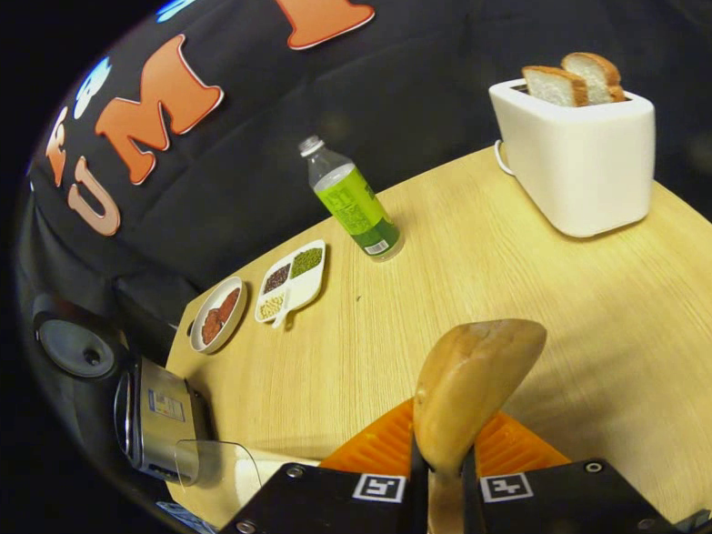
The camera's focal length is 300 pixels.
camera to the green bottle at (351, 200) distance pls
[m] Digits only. 0.338
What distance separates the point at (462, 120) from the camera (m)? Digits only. 0.459
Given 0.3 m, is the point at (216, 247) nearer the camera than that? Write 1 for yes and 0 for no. 0
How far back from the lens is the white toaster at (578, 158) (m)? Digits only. 0.168
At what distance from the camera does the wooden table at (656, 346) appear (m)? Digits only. 0.126
